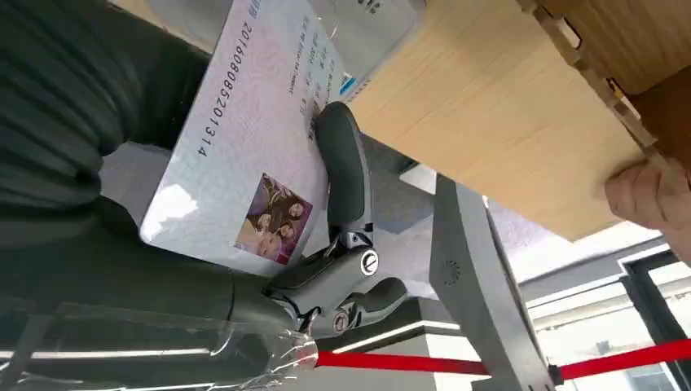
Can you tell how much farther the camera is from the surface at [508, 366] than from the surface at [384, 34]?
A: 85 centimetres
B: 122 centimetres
A
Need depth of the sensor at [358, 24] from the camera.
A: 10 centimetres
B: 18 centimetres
B
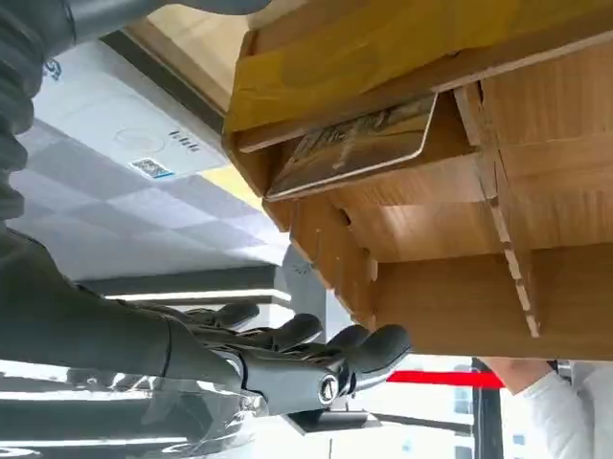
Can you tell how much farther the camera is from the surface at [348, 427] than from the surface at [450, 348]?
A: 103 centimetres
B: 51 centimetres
A
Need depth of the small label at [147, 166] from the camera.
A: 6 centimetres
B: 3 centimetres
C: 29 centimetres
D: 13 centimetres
C
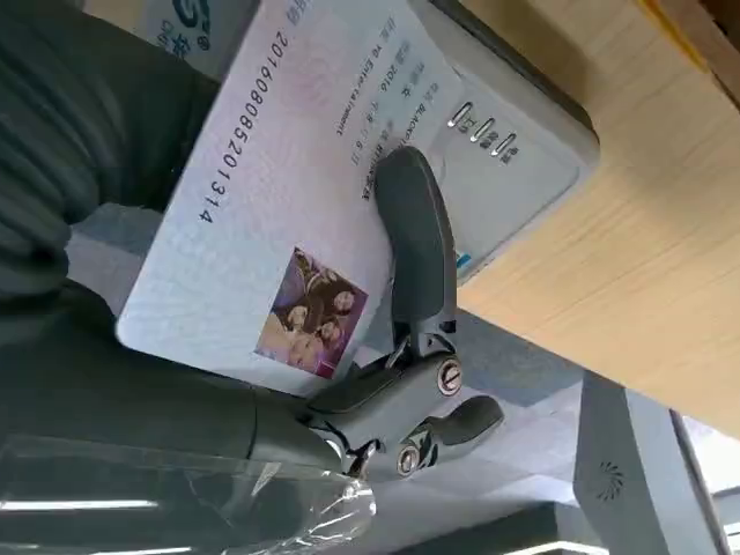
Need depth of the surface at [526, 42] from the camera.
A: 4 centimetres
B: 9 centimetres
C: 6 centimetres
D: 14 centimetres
D
